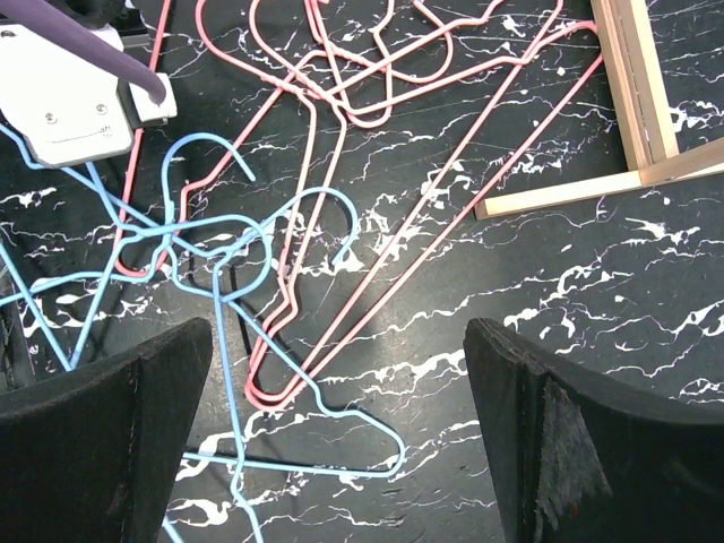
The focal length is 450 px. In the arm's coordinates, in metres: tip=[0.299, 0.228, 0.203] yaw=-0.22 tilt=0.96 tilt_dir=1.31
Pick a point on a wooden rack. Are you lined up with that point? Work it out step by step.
Wooden rack: pixel (654, 161)
Where the gripper would land if lowered vertically: (330, 318)
Gap right in the picture: about 0.240 m
Gap up in the picture: about 0.115 m
Picture right, in the arm's axes = (cos(yaw), sin(yaw)) = (cos(-0.22), sin(-0.22)) = (0.976, -0.218)
Picture up, in the arm's axes = (-sin(yaw), cos(yaw)) = (0.218, 0.976)
Move = gap right * picture right + gap up * picture up = 0.240 * (0.976, -0.218) + 0.115 * (0.218, 0.976) = (0.259, 0.060) m
Target = tip + move = (0.299, 0.228) + (0.259, 0.060) = (0.558, 0.288) m
Distance to move = sqrt(0.259^2 + 0.060^2) = 0.266 m
Lined up (within 0.02 m)? 0.266 >= 0.02, so no
